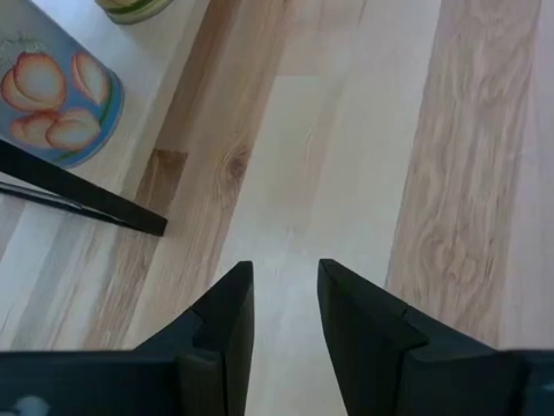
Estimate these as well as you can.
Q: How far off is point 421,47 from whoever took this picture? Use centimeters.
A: 21.0
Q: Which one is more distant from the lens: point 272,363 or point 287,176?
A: point 287,176
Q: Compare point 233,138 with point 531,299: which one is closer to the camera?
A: point 531,299
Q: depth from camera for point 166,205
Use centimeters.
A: 22.9
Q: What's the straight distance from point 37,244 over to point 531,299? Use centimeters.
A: 29.0
